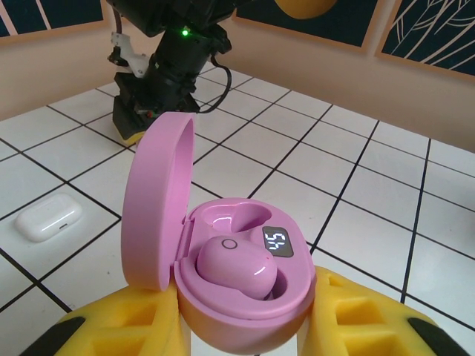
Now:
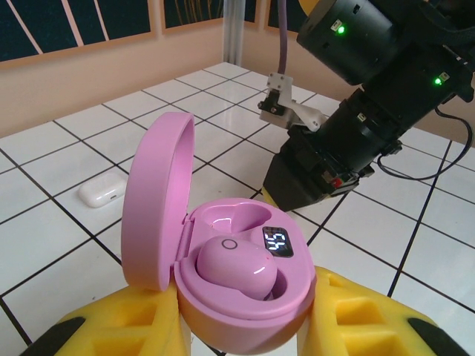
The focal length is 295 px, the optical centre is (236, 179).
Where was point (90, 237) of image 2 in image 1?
[33, 284]
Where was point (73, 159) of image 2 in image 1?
[10, 176]
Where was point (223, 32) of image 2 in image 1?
hidden
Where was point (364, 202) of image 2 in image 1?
[355, 212]
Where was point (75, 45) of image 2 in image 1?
[6, 34]
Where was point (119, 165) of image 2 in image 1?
[71, 182]
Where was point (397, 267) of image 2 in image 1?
[401, 289]
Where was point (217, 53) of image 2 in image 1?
hidden
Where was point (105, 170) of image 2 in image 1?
[52, 191]
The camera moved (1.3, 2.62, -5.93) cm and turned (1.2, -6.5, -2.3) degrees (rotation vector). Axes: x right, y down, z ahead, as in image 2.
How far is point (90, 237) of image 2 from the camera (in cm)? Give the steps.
In image 1: (33, 284)
Lens distortion: small
Corrected for the turn = (33, 284) rotated by (-1.2, 6.5, 2.3) degrees = (74, 277)
Disparity in y = 277 - 237 = 40 px
Pixels from centre = 277 - 179 = 98 px
Depth = (focal length * move down - pixels from centre * move ahead) / disparity = (295 * 2.62 - 98 * (-5.93)) / 40 = (772.9 - (-581.14)) / 40 = 1354.04 / 40 = 33.9 cm
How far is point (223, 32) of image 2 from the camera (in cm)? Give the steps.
In image 1: hidden, so can't triangulate
Depth by eye ~ 82.6 cm
